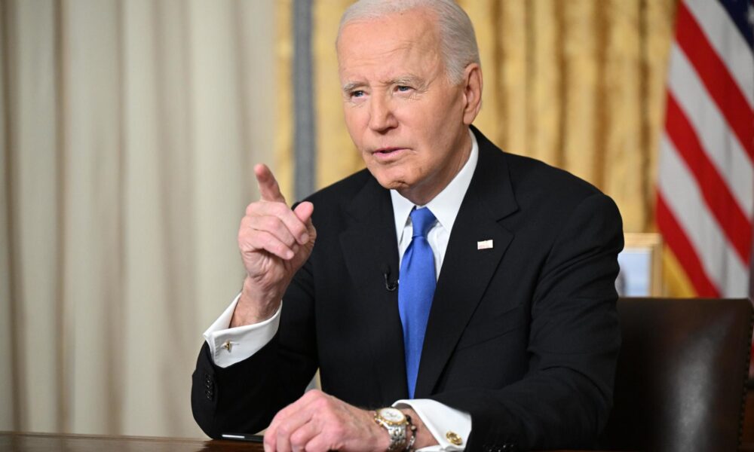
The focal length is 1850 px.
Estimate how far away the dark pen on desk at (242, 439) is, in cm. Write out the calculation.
Opposite edges: (221, 436), (263, 439)
Physical span ≈ 7.8 cm
Span in the image = √((263 − 221)² + (439 − 436)²) = 42 px
Depth = focal length × physical span / span in the image = 1850 × 7.8 / 42 = 343.6 cm
